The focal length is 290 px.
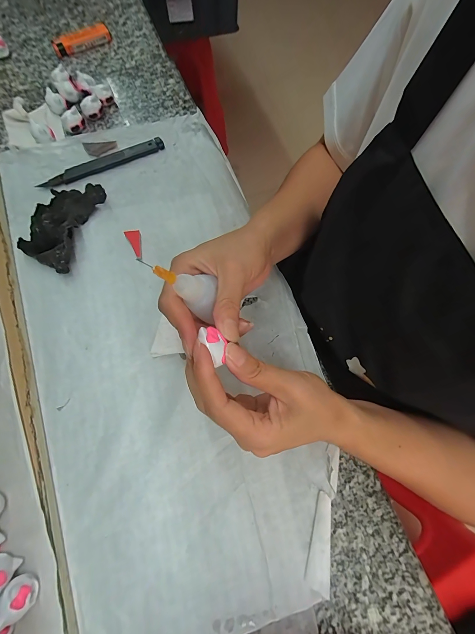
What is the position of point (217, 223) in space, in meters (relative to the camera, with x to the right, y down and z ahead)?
(-0.023, -0.107, 0.328)

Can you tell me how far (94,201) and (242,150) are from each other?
4.557ft

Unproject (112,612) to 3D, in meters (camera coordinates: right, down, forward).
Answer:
(-0.094, 0.223, 0.216)

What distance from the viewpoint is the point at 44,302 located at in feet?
0.936

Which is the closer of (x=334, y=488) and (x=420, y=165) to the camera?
(x=420, y=165)

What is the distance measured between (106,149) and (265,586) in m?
0.461

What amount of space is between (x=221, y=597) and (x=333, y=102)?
465 millimetres

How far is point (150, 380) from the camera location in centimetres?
26.7

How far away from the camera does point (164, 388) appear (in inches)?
10.42

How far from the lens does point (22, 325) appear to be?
0.269 meters

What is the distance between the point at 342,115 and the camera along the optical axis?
286 millimetres

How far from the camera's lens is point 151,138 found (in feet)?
1.148

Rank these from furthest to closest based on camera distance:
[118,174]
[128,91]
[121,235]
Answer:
[128,91] → [118,174] → [121,235]

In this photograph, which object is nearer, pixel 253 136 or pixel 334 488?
pixel 334 488

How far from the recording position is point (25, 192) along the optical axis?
0.328 metres

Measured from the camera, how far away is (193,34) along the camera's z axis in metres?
0.832

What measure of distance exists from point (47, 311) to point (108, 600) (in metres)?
0.246

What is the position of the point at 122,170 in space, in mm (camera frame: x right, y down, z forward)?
(-137, -174, 341)

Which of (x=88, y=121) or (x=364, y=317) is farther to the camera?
(x=88, y=121)

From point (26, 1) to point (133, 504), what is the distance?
70.1cm

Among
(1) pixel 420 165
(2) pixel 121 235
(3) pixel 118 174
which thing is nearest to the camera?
(1) pixel 420 165

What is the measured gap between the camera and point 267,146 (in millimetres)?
1663

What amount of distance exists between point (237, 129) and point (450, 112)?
144.1cm
